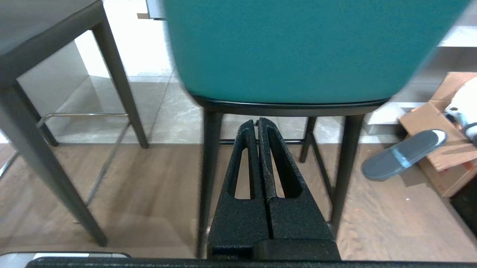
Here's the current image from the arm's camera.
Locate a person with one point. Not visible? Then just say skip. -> skip
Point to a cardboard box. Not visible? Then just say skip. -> [443, 149]
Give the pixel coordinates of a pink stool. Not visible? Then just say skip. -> skip
